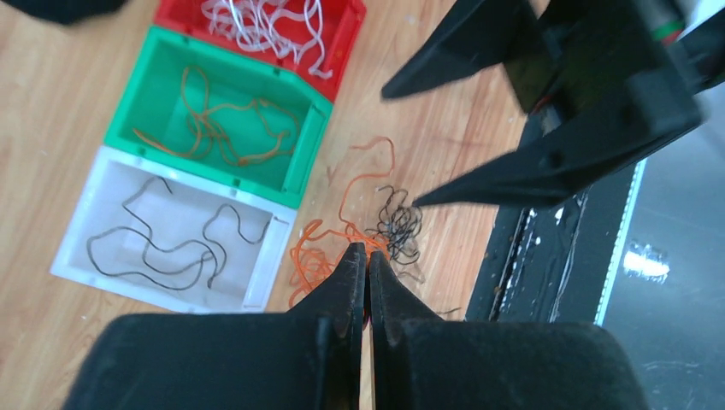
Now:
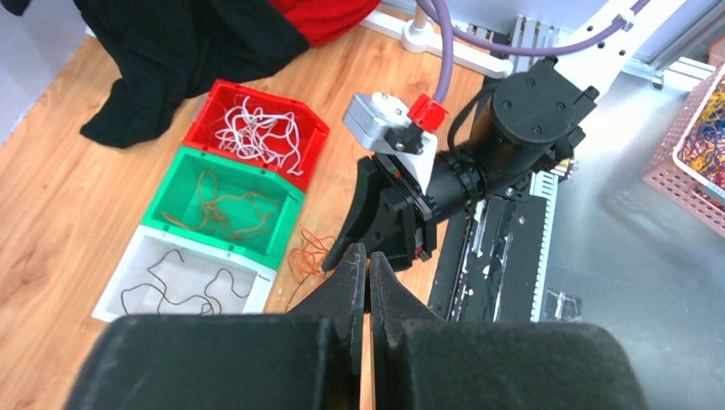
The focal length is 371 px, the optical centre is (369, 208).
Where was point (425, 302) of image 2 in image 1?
[482, 252]
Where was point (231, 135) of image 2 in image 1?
[225, 11]
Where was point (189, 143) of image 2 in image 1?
[164, 21]
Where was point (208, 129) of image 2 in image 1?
[190, 0]
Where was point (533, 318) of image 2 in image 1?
[610, 274]
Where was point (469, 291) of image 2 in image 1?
[536, 239]
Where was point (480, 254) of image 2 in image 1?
hidden
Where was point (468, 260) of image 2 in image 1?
hidden
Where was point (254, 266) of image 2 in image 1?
[268, 206]
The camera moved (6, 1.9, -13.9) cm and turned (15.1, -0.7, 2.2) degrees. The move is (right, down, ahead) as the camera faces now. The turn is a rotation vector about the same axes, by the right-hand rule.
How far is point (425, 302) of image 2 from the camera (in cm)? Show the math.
Match in image 1: (482, 252)
Lens distortion: small
Corrected for the turn = (482, 252) rotated by (-15.1, 0.7, -2.2) degrees = (499, 352)
Parallax in x = 499 − 425 = 74 px
Pixels from centre = 499 − 369 = 130 px
Depth = (focal length × move right − pixels from centre × move ahead) ÷ parallax = (371 × 6 − 130 × (-13.9)) ÷ 74 = (2226 − (-1807)) ÷ 74 = 4033 ÷ 74 = 54.5 cm
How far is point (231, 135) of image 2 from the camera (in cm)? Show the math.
Match in image 1: (225, 11)
Lens distortion: small
Corrected for the turn = (225, 11) rotated by (-15.1, 0.7, -2.2) degrees = (238, 129)
Parallax in x = 238 − 231 = 7 px, too small to triangulate
Depth ≈ 56.9 cm
